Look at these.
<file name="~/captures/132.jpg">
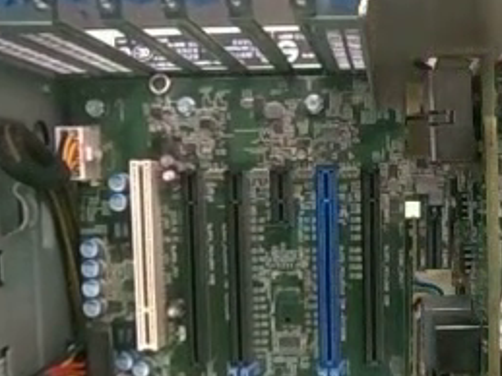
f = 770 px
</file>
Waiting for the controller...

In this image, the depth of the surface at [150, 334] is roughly 14.0 inches.
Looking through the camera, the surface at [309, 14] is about 9.7 inches away.
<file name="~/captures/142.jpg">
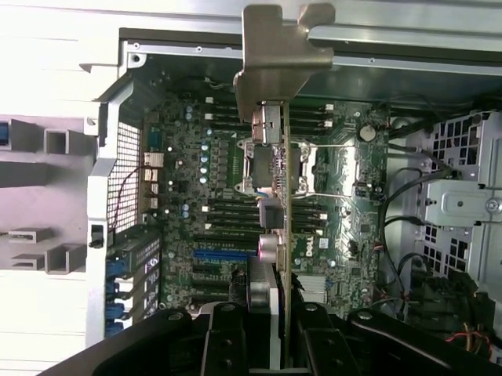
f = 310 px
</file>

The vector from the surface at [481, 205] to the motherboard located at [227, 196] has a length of 11.1 inches.
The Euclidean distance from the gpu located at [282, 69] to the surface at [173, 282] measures 14.5 inches.
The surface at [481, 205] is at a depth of 12.6 inches.
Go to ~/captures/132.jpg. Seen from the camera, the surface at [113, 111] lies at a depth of 14.6 inches.
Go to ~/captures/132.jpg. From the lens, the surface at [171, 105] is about 14.5 inches away.
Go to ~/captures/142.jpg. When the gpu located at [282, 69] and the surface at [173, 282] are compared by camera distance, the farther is the surface at [173, 282].
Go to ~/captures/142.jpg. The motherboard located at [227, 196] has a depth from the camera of 15.7 inches.
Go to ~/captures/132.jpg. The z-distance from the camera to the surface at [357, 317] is 13.7 inches.
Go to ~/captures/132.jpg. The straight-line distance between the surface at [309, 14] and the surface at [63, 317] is 7.7 inches.
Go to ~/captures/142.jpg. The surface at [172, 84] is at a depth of 14.1 inches.
